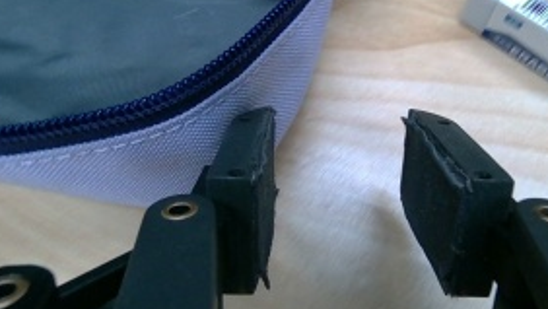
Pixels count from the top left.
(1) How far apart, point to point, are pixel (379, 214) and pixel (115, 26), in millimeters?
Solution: 103
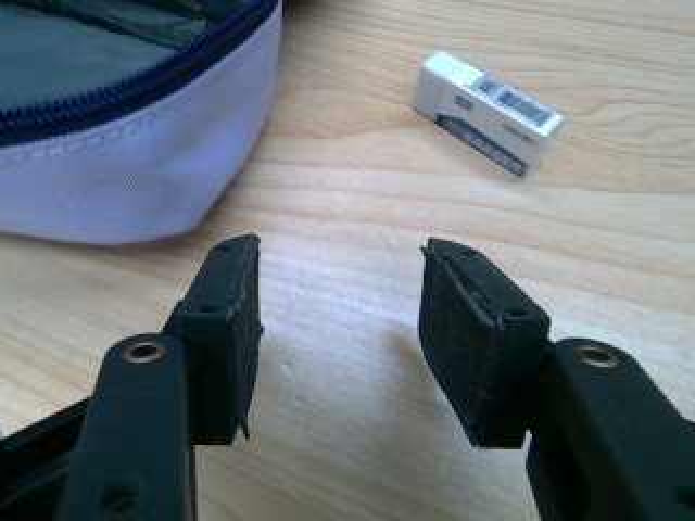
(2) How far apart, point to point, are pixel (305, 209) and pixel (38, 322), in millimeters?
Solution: 77
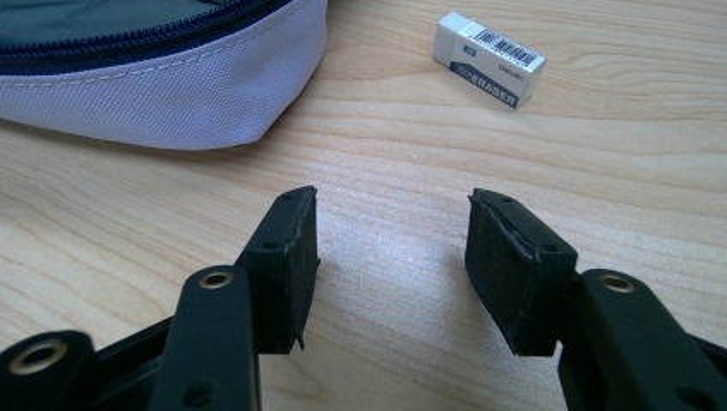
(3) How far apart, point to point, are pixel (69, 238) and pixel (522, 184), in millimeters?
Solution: 151
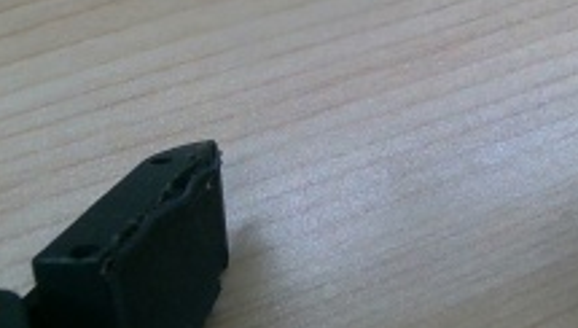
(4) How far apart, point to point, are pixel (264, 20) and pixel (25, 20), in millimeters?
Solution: 54
